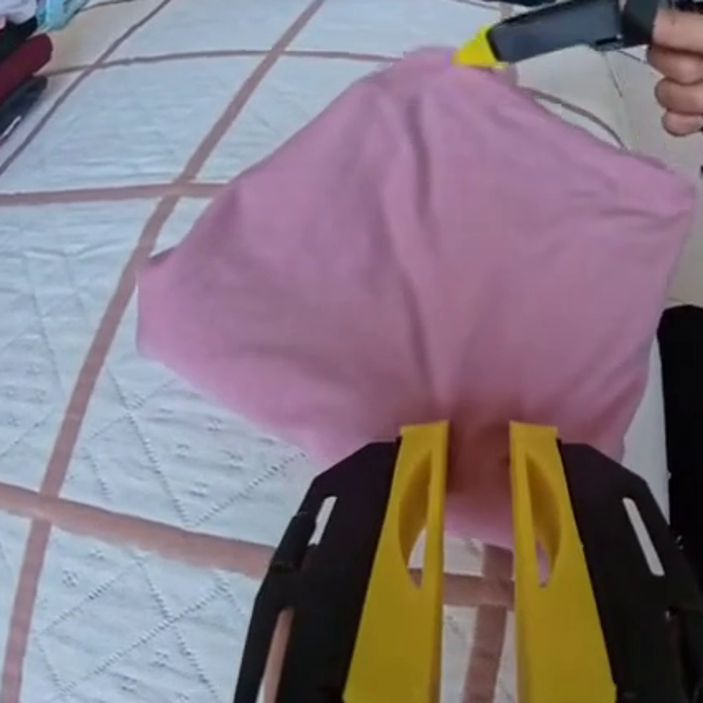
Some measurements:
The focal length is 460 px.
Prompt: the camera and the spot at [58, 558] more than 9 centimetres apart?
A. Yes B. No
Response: A.

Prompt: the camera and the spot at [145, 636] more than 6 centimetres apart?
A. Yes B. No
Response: A.

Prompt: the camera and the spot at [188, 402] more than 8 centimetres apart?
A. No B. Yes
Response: B.

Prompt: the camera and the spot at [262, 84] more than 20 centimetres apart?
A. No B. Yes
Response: B.

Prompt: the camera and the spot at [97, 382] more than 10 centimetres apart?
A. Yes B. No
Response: A.

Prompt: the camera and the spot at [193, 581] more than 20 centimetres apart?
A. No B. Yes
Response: A.

